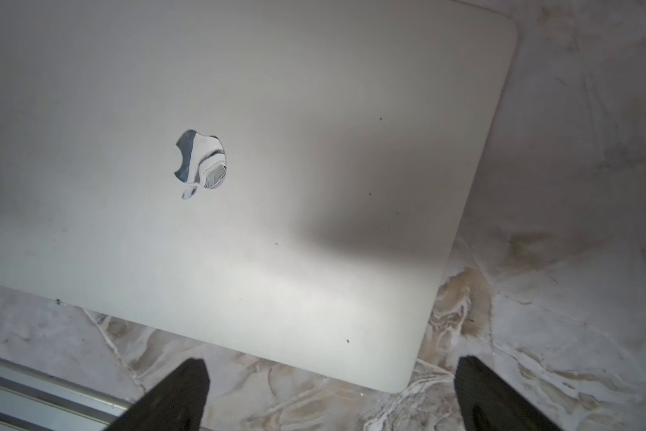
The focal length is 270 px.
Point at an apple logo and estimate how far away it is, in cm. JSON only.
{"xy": [202, 169], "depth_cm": 16.4}
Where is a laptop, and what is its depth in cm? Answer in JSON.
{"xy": [221, 149], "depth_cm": 16.1}
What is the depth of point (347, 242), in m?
0.17
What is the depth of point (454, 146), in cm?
15.8
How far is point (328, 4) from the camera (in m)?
0.15
